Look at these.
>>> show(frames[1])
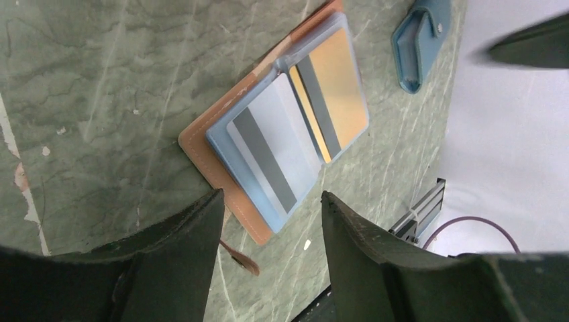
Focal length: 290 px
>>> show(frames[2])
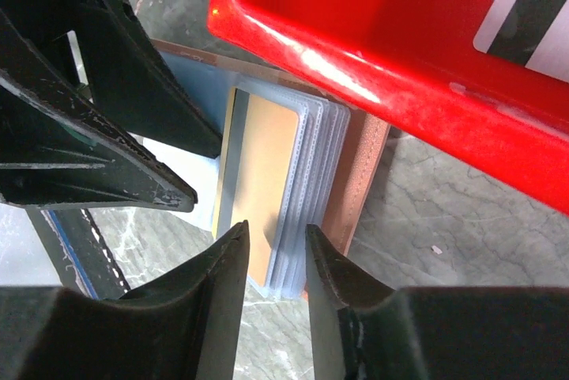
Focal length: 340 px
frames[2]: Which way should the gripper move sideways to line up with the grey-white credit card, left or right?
Right.
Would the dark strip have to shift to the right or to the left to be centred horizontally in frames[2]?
Left.
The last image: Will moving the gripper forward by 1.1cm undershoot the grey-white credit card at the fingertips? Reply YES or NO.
YES.
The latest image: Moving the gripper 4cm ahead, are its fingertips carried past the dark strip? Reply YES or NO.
YES.
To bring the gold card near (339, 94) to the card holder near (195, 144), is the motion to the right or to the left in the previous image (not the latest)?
Left.
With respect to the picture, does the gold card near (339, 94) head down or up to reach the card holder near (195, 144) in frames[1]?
Down.
